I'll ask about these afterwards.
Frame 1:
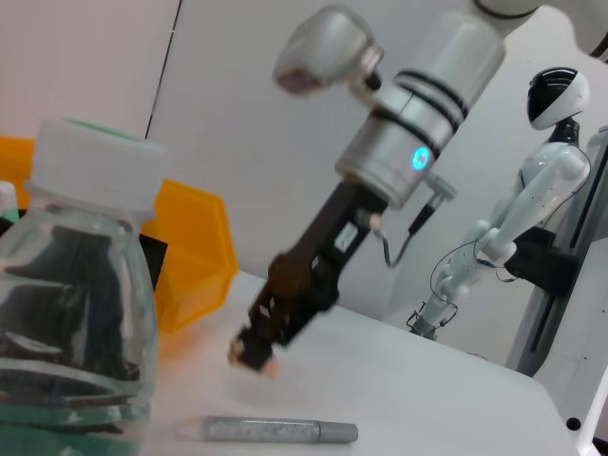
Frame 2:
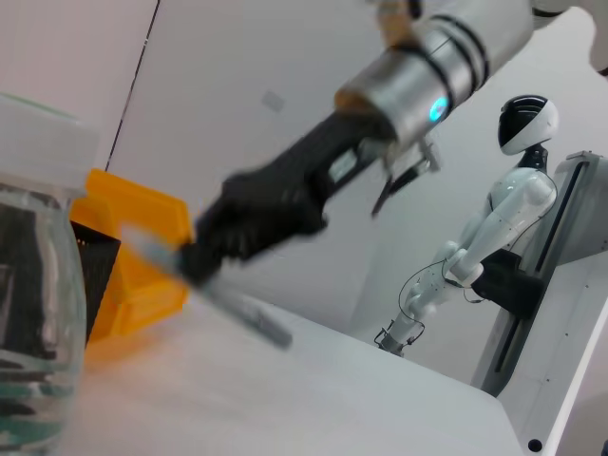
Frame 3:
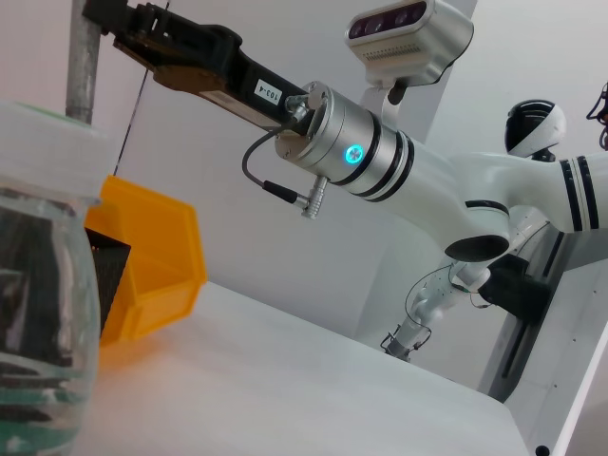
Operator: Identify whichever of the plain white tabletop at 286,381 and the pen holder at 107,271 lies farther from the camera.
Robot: the plain white tabletop
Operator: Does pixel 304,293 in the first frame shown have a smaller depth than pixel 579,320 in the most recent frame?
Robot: yes
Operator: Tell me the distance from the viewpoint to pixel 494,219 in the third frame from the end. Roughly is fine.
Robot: roughly 202 cm
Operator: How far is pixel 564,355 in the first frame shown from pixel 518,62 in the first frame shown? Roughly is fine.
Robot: roughly 118 cm
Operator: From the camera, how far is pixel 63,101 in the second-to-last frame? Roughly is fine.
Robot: roughly 68 cm
